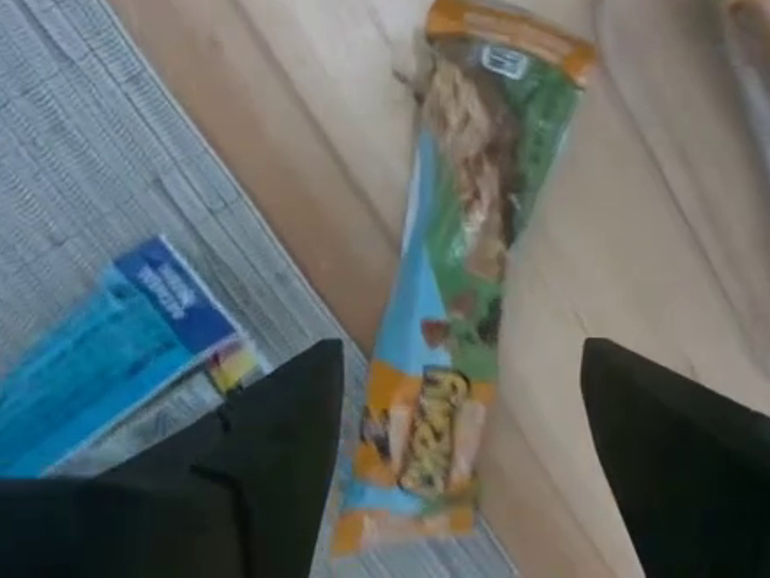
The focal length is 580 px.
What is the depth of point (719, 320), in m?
0.177
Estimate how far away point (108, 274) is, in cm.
13.6
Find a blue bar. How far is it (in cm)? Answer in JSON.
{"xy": [108, 366], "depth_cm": 12.4}
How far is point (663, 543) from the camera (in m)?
0.079
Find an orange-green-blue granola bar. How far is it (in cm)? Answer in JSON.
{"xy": [461, 278], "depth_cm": 13.7}
